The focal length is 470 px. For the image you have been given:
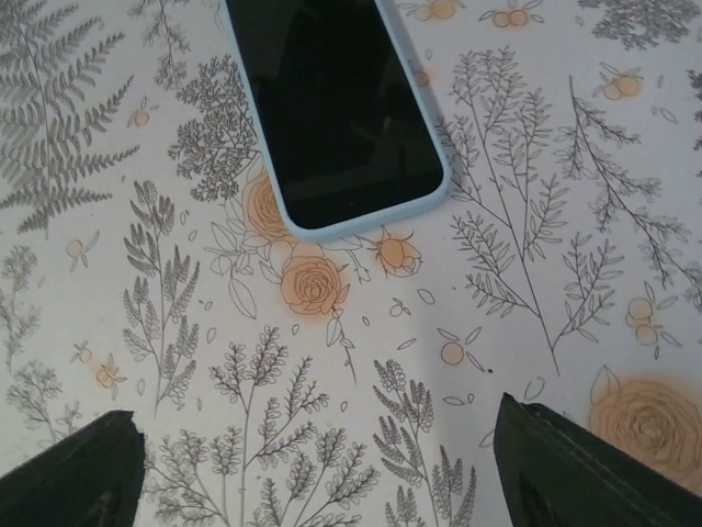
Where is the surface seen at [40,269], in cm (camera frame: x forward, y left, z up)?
(21.3, 14.8, -0.3)

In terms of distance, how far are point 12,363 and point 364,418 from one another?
16.0 cm

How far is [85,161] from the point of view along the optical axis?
22.8 centimetres

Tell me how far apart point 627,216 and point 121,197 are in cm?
23.0

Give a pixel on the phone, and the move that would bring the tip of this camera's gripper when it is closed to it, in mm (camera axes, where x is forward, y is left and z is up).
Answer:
[329, 99], offset (122, 6, 110)

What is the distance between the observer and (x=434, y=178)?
204 millimetres

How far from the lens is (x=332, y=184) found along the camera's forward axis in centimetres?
20.5

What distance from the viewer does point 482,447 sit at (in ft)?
0.606

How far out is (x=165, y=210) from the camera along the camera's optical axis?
0.218m

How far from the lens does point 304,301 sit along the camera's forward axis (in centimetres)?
20.3

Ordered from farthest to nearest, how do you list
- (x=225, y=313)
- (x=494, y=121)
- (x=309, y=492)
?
(x=494, y=121), (x=225, y=313), (x=309, y=492)

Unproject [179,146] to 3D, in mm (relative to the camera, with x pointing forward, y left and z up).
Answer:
(227, 85, 58)

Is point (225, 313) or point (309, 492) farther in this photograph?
point (225, 313)

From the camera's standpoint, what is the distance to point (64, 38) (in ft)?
0.818

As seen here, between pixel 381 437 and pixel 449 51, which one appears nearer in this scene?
pixel 381 437

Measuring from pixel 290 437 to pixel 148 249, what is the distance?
10.6cm

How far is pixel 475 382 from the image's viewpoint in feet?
0.628

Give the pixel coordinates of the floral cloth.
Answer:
(18,276)

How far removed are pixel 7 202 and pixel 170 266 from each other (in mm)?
96
